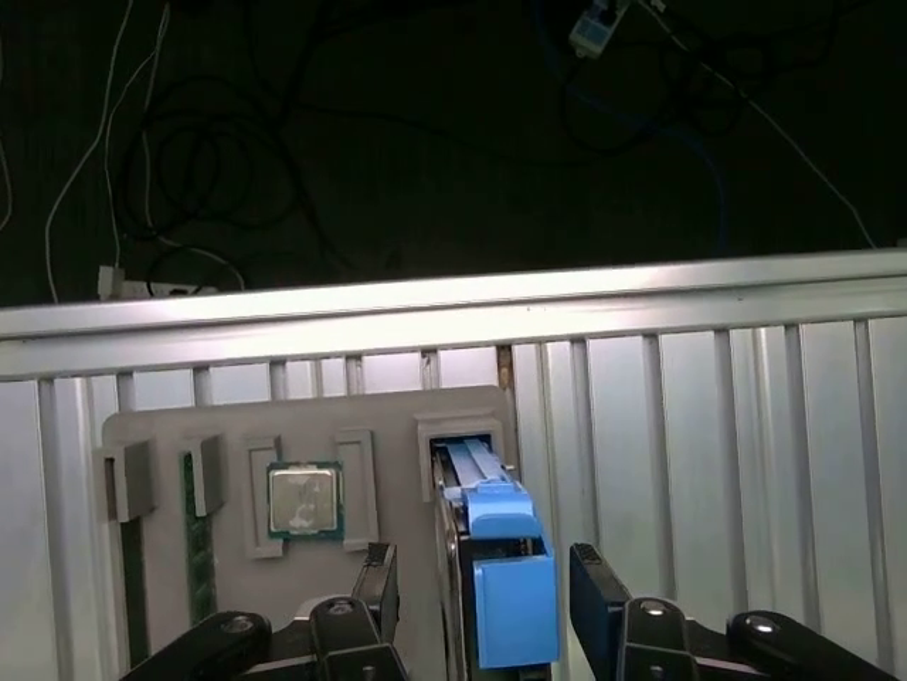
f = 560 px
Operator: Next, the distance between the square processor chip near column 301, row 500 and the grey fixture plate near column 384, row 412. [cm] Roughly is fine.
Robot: 6
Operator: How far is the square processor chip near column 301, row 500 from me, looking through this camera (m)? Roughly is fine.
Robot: 0.27
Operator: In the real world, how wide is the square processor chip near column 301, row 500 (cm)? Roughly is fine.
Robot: 4
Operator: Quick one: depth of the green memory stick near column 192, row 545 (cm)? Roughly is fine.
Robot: 26
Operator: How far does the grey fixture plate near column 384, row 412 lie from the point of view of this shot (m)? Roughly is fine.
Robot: 0.29
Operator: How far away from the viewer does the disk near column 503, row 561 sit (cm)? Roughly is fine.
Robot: 14
